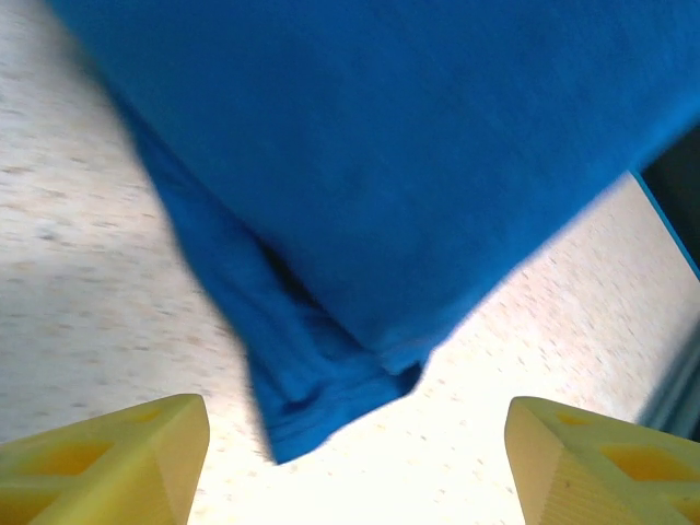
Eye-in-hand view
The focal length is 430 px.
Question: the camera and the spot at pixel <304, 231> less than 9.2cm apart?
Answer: nope

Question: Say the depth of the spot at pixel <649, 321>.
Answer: around 43.6cm

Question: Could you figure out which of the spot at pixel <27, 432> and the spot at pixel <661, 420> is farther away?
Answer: the spot at pixel <661, 420>

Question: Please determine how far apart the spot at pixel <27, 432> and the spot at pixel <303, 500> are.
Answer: around 11.7cm

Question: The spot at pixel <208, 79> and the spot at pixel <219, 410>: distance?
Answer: around 14.1cm

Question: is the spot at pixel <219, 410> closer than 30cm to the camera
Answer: yep

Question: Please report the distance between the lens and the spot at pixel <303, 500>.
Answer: around 19.7cm

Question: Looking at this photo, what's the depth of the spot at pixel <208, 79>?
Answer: around 16.1cm

